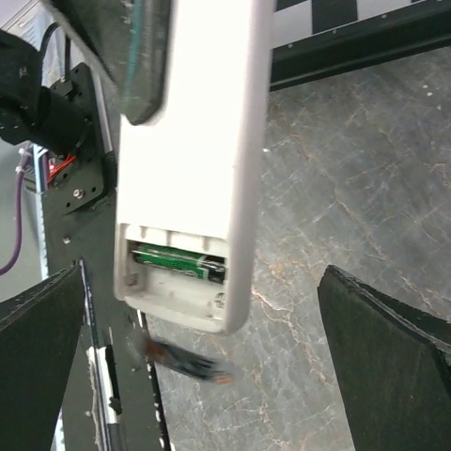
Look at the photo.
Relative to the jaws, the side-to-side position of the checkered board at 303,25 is 8.0 centimetres to the right.
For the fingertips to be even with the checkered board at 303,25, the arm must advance 25.1 centimetres.
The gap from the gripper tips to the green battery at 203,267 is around 1.6 centimetres.
